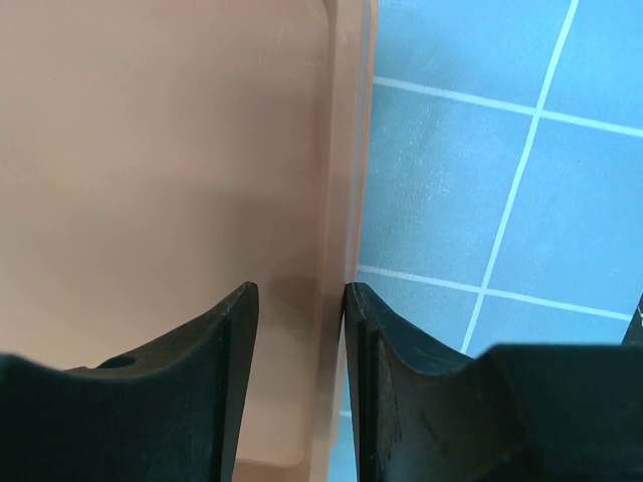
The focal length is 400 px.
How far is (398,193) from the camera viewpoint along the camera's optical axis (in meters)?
0.177

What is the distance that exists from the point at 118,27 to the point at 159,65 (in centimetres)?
2.0

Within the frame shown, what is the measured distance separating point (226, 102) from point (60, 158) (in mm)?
74

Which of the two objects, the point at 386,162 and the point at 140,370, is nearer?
the point at 140,370

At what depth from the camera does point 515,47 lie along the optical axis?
159 mm

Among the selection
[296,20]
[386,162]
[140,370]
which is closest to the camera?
[140,370]

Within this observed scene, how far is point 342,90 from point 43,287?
15.8 cm

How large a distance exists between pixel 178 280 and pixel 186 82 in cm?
8.3

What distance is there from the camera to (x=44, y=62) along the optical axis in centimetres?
15.2

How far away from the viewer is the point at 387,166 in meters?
0.174

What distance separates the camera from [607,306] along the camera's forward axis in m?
0.188

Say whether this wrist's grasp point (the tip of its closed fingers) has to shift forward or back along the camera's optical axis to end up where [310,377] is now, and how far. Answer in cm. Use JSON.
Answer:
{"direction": "forward", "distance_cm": 3.7}

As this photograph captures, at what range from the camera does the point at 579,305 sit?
18.8 centimetres

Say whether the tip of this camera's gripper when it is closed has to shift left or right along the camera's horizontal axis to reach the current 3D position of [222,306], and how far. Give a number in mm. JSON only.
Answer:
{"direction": "left", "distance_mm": 21}

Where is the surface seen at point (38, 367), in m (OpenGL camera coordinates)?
(-0.028, -0.012, -0.038)

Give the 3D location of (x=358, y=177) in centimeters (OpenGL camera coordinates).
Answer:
(1.5, 2.9, -17.1)

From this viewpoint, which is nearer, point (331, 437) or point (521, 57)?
point (521, 57)

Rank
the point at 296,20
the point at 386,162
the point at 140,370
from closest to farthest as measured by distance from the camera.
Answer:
the point at 140,370, the point at 296,20, the point at 386,162

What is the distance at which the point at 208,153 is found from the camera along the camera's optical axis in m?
0.160

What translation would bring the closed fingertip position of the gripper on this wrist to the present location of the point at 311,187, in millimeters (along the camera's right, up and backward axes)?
(4, 40, -12)

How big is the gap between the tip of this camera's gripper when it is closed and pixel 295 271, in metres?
0.023

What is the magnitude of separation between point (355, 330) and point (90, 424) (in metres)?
0.089

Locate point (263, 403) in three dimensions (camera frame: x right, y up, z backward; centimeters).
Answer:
(-2.9, -7.7, -19.2)

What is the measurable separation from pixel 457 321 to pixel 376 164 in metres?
0.087

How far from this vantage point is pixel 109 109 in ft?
0.512

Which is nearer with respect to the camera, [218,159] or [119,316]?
[218,159]

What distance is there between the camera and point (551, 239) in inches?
7.09
